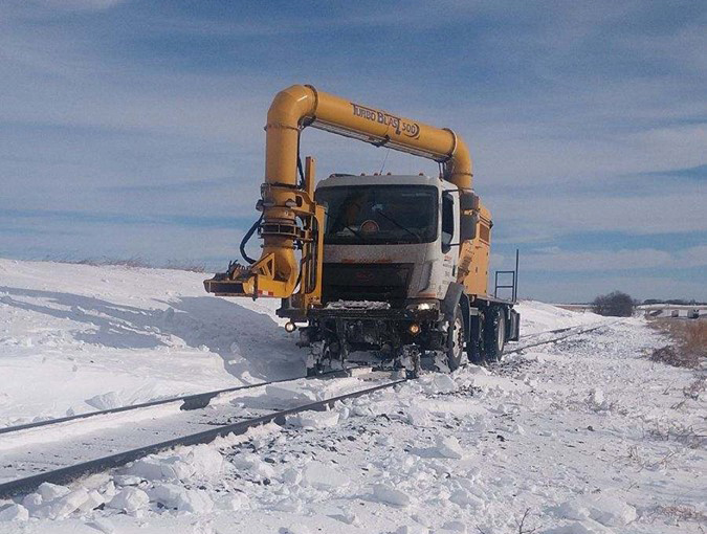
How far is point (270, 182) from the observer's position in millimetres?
11562

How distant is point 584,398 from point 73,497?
7.68m

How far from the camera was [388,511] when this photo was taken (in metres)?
4.49

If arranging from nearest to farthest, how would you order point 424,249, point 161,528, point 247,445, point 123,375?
1. point 161,528
2. point 247,445
3. point 123,375
4. point 424,249

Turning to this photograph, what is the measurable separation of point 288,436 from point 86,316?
827 centimetres

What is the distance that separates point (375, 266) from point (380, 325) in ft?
3.09

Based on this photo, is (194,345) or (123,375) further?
(194,345)

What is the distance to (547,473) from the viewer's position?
5.75 metres

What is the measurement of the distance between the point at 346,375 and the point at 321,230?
2295mm

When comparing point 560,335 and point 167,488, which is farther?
point 560,335

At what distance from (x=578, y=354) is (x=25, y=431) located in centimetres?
1685

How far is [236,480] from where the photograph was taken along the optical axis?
5016 mm

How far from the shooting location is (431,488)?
16.5 ft

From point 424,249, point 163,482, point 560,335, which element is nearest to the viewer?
point 163,482

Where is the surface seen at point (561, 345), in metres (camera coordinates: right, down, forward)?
(6.81, 2.55, 24.55)

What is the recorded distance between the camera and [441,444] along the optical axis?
6.07 m

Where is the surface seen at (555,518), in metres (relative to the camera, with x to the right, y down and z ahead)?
(1.23, 1.54, 4.58)

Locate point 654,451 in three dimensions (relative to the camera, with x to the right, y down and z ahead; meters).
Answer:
(2.71, 1.67, 6.77)

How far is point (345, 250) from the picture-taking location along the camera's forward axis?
1206cm

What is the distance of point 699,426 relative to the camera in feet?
27.3

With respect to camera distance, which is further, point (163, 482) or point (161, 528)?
point (163, 482)

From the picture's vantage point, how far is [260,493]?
187 inches

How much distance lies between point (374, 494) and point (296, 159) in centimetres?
786
